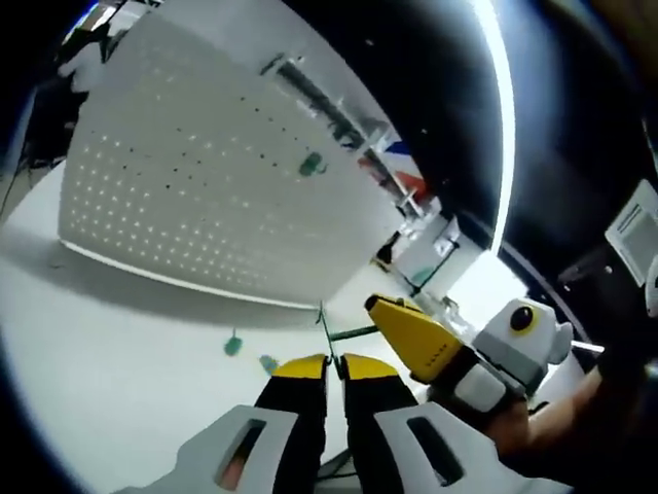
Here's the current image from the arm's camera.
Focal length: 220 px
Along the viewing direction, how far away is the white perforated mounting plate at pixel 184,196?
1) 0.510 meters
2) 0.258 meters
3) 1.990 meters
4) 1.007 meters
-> 2
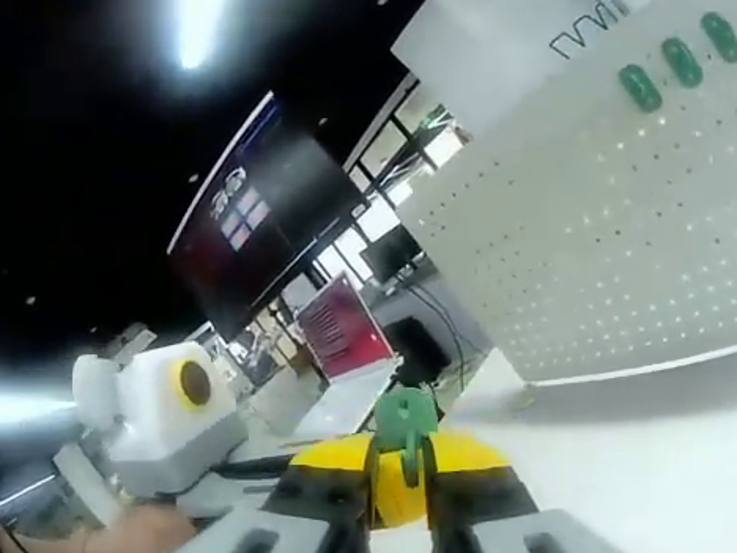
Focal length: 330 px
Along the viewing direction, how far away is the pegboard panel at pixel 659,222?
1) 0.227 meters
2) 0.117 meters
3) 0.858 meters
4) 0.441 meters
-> 1
